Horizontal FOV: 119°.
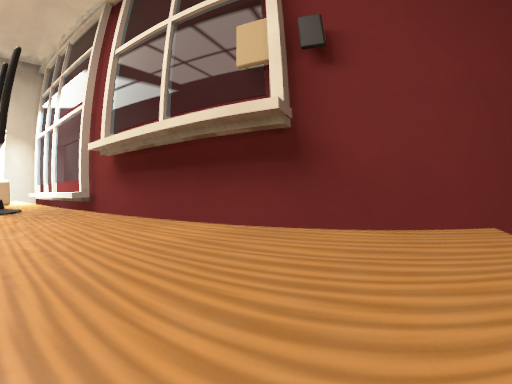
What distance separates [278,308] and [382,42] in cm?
101.7

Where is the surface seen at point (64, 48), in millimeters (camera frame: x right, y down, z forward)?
(-2112, -1583, 1796)

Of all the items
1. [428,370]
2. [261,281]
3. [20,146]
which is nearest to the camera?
[428,370]

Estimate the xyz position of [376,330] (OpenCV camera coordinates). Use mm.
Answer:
(76, 87, 125)

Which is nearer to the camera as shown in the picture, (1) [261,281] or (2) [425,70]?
(1) [261,281]

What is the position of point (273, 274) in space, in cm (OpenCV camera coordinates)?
(1.8, 8.4, 24.1)

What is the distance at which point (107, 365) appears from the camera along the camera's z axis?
9.1 cm

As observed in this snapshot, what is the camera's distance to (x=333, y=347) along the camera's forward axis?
11.6 cm

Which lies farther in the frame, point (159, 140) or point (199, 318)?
point (159, 140)

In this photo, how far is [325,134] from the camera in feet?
2.896

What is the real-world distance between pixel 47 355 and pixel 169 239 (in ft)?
1.059

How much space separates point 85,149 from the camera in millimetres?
1494

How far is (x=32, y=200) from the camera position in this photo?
92.01 inches

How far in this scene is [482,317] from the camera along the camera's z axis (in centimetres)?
10.1

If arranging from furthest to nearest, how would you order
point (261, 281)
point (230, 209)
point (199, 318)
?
point (230, 209), point (261, 281), point (199, 318)

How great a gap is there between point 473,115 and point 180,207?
1361 millimetres

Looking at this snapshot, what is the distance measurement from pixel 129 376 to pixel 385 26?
116.2 centimetres

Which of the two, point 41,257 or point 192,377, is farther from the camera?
point 41,257

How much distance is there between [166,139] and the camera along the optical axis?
3.509 ft

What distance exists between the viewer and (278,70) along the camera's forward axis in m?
0.831

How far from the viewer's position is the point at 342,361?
0.102 metres

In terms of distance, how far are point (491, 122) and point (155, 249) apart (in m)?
1.120

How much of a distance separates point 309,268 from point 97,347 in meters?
0.213
